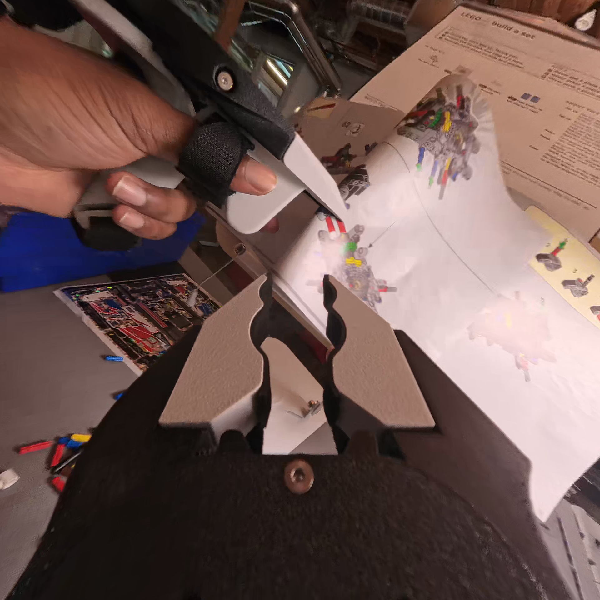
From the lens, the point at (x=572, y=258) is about 198 mm away.
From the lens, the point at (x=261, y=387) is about 71 mm away.
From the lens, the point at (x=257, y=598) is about 36 mm away.
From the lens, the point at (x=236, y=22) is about 3290 mm away.
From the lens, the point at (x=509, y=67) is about 290 mm away.
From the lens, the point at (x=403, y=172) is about 177 mm away.
